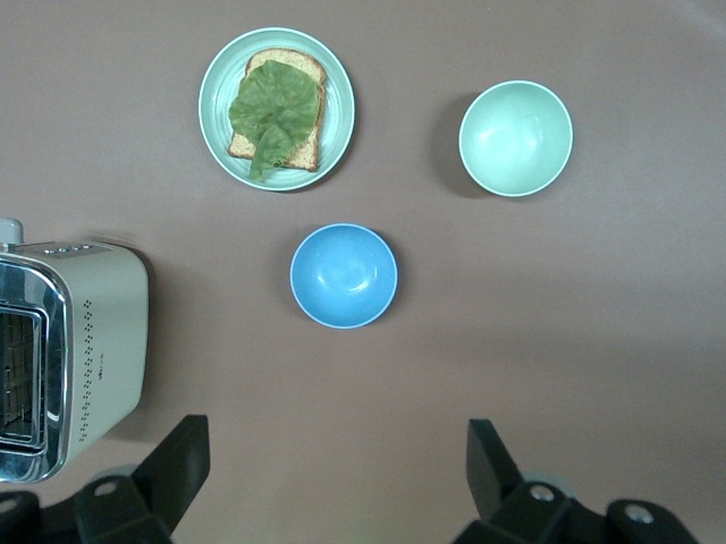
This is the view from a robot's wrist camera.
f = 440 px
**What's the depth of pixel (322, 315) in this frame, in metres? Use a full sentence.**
Along the camera's viewing axis, pixel (322, 315) is 0.573 m out.

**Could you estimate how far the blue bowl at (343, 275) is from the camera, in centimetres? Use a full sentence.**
Looking through the camera, the blue bowl at (343, 275) is about 60.5 cm away.

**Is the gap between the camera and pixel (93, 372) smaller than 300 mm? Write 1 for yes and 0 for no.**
0

